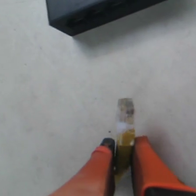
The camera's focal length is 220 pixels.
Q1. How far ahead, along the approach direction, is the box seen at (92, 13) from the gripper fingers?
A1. 0.043 m

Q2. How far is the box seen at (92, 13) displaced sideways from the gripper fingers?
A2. 0.020 m left

